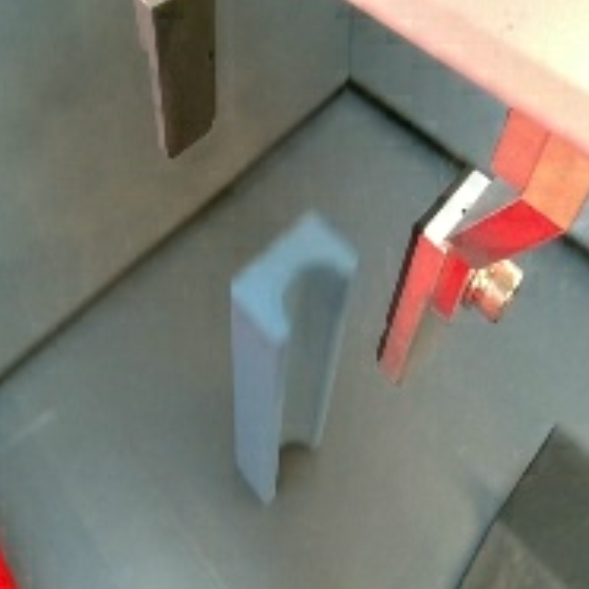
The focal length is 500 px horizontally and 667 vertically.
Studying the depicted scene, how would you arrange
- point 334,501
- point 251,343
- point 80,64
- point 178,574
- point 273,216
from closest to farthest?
point 251,343
point 178,574
point 334,501
point 80,64
point 273,216

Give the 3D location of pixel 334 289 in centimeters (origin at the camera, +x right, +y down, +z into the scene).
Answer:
(1.3, -0.1, 17.2)

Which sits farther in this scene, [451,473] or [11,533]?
[451,473]

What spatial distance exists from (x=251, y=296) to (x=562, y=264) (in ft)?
0.767

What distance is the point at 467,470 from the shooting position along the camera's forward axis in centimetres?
24.4

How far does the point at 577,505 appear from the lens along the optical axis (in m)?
0.212

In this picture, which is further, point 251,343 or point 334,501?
point 334,501

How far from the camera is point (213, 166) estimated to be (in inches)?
12.20

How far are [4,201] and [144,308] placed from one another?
0.269 ft

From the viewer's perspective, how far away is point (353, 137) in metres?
0.358

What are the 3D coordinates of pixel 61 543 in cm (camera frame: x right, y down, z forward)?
(-10.5, 8.4, 21.0)

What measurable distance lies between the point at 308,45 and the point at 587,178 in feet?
0.950

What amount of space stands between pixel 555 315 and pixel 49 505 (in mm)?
280

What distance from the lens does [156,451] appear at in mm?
235

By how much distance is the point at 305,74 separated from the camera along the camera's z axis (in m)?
0.351

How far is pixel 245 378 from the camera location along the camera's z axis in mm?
180

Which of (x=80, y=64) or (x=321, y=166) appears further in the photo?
(x=321, y=166)

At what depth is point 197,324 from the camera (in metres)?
0.273

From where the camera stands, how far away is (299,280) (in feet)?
0.548

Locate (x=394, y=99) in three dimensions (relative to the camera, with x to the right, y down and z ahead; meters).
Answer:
(0.070, -0.103, 0.362)

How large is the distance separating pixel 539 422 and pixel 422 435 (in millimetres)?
61

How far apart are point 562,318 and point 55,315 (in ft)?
0.923

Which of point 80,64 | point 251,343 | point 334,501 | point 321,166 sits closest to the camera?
point 251,343
